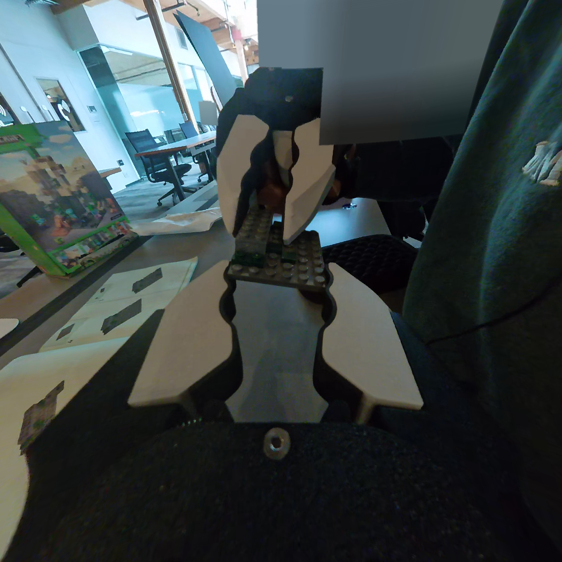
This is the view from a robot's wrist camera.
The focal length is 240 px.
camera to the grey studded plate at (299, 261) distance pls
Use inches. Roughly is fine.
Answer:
5
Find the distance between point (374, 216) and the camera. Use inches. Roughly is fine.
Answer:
19
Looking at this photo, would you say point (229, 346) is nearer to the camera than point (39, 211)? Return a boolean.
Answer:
True
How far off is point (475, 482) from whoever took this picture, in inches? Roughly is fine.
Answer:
2
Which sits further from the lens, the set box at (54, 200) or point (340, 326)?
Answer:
set box at (54, 200)
